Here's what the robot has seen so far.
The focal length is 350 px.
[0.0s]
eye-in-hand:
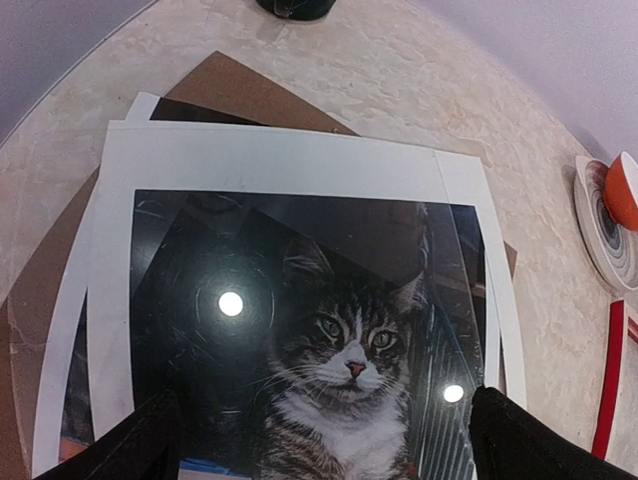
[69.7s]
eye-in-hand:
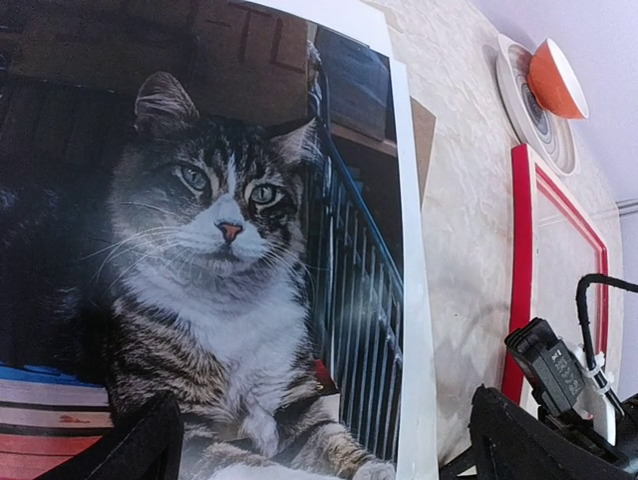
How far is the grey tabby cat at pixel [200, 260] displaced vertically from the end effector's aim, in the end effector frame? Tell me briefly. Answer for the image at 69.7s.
Moving 0.6in up aligns it.

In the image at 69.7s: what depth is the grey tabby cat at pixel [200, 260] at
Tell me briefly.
I'd say 5.8in.

